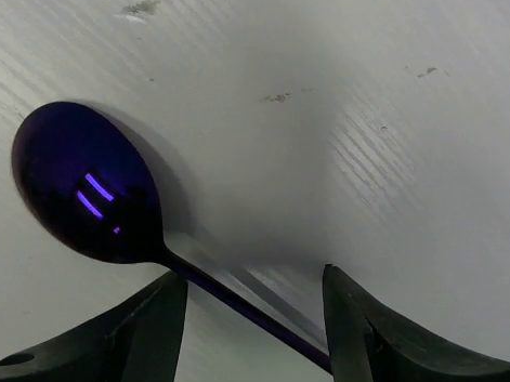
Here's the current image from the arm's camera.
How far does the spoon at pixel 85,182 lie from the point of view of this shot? Approximately 12.3 cm.
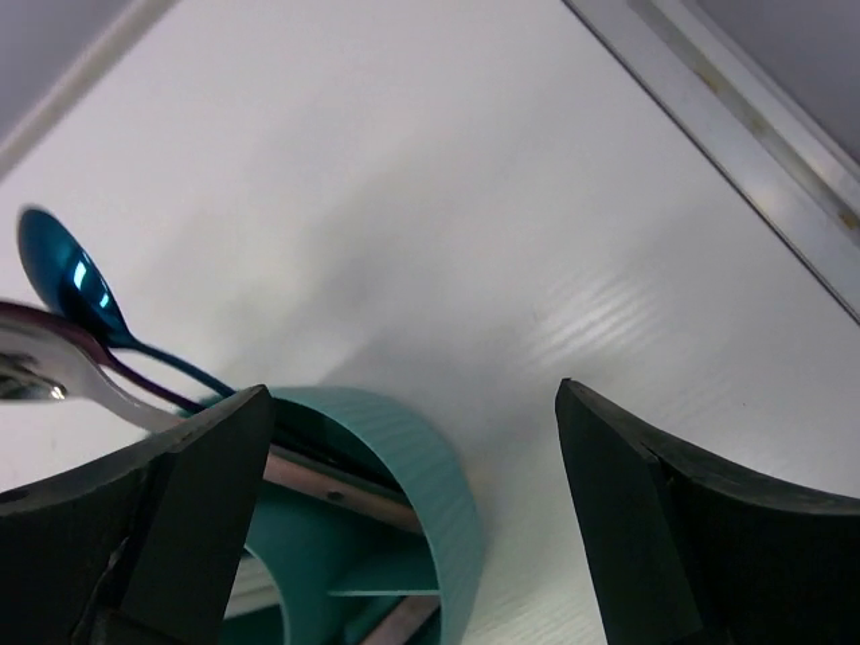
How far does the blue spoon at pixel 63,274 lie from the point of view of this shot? Approximately 14.8 cm.
